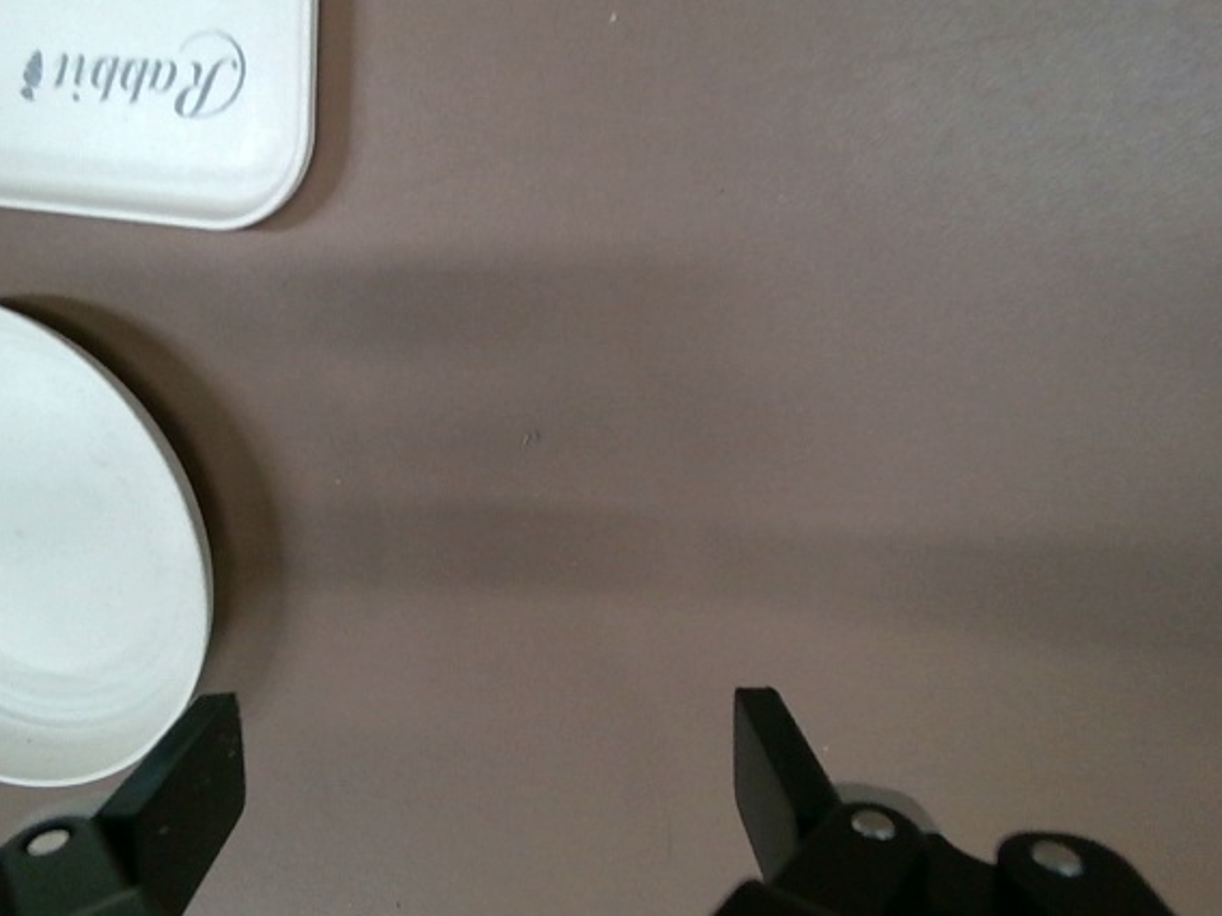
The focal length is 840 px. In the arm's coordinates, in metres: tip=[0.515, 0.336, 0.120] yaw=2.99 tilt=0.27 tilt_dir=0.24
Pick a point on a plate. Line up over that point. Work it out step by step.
Plate: at (11, 537)
Going straight down, the gripper lands at: (597, 506)
Error right in the image ≈ -0.237 m
Error up in the image ≈ -0.028 m
Image right, in the arm's axes = (cos(yaw), sin(yaw)) = (cos(2.99), sin(2.99)) = (-0.989, 0.151)
Image up, in the arm's axes = (-sin(yaw), cos(yaw)) = (-0.151, -0.989)
Move = error right × image right + error up × image up = -0.237 × (-0.989, 0.151) + (-0.028) × (-0.151, -0.989) = (0.239, -0.008) m
Target = tip + move = (0.515, 0.336) + (0.239, -0.008) = (0.754, 0.328) m
Length of the move = √(0.239² + (-0.008)²) = 0.239 m
Lined up to begin with (within 0.02 m)? 0.239 ≥ 0.02, so no
